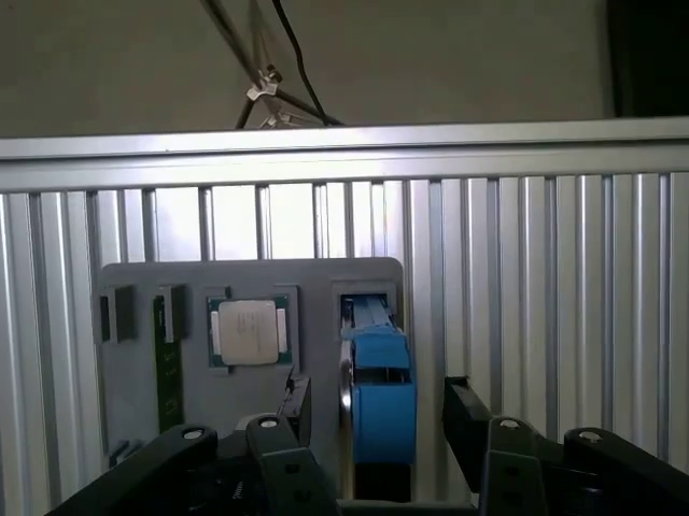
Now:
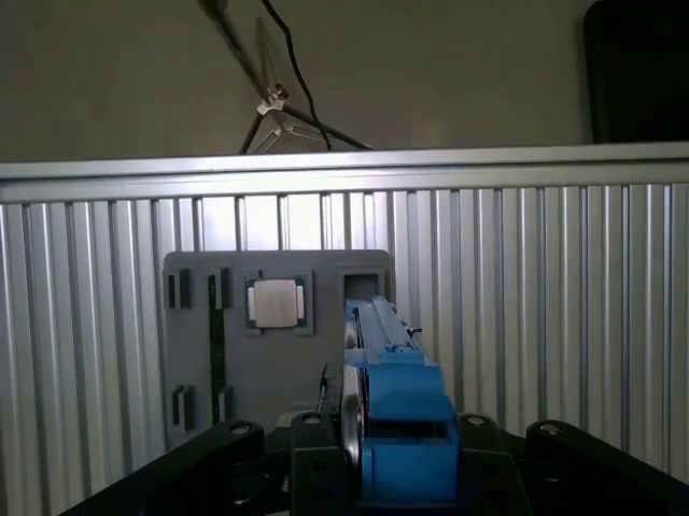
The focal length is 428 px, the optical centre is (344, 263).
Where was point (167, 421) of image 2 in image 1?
hidden
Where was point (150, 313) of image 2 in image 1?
[84, 343]
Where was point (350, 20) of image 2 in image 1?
[353, 7]
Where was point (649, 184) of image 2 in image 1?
out of view
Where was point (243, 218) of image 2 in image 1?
[211, 217]
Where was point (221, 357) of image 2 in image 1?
[177, 404]
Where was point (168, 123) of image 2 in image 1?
[155, 117]
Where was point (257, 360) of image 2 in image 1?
[226, 409]
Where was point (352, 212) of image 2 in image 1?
[355, 208]
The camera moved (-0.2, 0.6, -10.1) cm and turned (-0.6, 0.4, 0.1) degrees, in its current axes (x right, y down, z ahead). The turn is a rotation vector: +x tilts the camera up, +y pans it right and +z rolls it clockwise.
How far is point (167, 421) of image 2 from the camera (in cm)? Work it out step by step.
Same point in image 1: hidden, so can't triangulate
Depth ≈ 37.5 cm
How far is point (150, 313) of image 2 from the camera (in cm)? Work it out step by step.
Same point in image 1: (84, 343)
Lens distortion: small
Without the rotation = (84, 343) rotated by (0.6, -0.4, -0.1) degrees = (81, 339)
Shift in x = 81 - 150 = -69 px
Pixels from centre = 81 - 344 = -263 px
Depth = (focal length × move right - pixels from centre × move ahead) / shift = (428 × (-0.2) - (-263) × (-10.1)) / (-69) = (-85.6 - 2656.3) / (-69) = -2741.9 / (-69) = 39.7 cm
